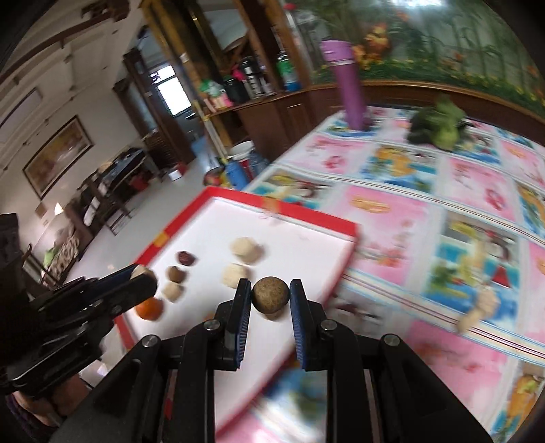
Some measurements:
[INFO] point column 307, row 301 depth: 10 cm
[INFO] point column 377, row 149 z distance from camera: 33 cm
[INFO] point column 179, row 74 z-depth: 157 cm
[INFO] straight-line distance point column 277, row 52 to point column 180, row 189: 207 cm
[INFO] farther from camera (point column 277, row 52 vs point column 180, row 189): point column 180, row 189
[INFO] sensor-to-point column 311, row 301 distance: 10 cm
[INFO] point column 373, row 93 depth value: 90 cm
